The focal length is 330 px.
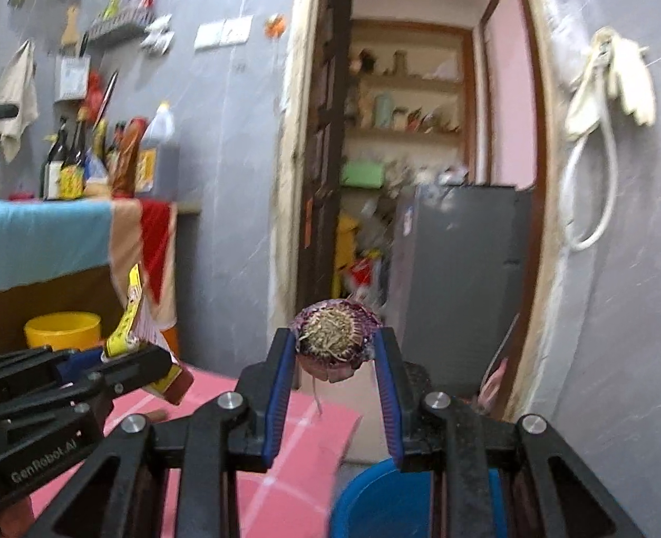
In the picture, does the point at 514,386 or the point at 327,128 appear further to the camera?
the point at 327,128

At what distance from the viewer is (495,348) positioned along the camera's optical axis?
111.9 centimetres

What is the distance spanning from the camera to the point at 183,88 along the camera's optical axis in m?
0.74

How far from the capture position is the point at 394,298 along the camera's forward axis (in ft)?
4.60

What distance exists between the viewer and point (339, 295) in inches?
69.42

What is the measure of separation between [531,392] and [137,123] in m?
1.31

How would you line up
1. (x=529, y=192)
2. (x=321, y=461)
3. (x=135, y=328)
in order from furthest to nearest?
1. (x=529, y=192)
2. (x=321, y=461)
3. (x=135, y=328)

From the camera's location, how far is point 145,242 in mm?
582

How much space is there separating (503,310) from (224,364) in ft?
3.24

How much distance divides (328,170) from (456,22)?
1.45 meters

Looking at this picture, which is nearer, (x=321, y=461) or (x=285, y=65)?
(x=321, y=461)

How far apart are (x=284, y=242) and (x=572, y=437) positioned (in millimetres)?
937

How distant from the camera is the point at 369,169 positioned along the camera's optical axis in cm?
180.1

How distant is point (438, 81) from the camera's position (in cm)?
172.6

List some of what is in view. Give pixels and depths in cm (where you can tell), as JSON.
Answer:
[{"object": "blue bucket", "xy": [369, 514], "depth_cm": 36.4}, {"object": "brown scrap", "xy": [160, 415]}]

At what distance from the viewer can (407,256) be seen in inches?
46.38

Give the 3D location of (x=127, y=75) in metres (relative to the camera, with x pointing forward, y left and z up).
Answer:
(0.757, 0.662, 0.620)

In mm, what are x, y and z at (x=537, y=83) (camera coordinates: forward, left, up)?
(678, -602, 529)
